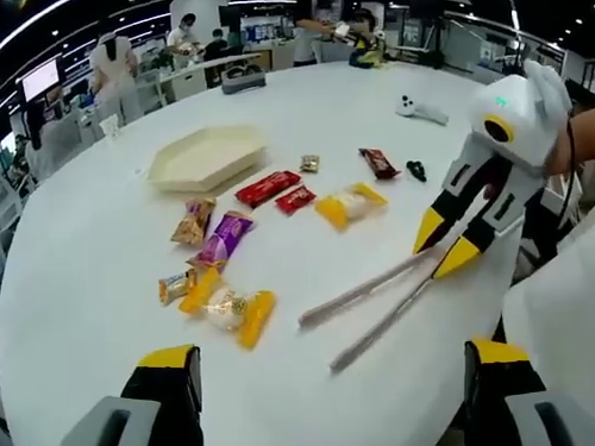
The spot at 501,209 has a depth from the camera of 15.4 centimetres.
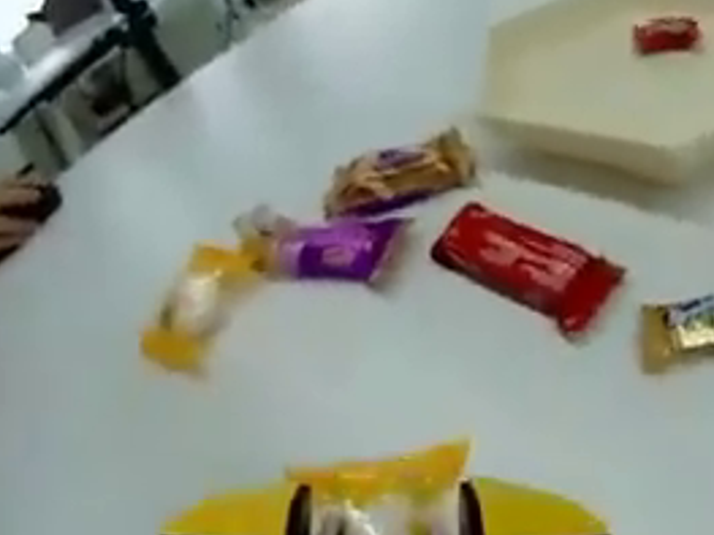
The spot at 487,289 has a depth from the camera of 23.5 centimetres.
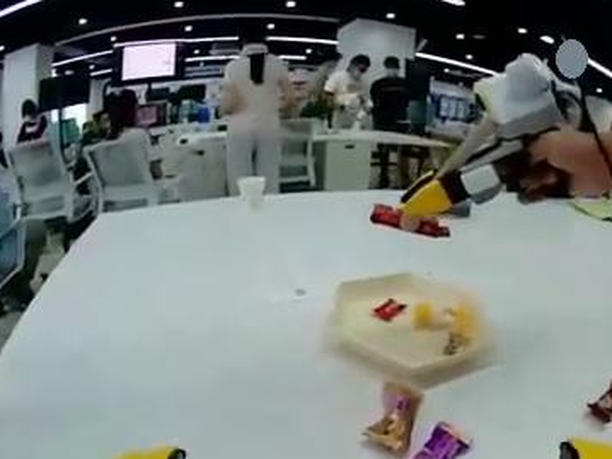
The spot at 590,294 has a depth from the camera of 42.3 centimetres.
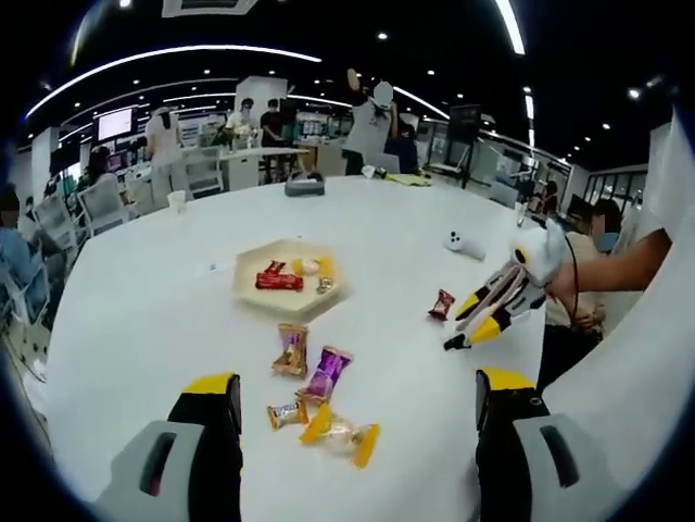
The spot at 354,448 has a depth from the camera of 17.6 centimetres.
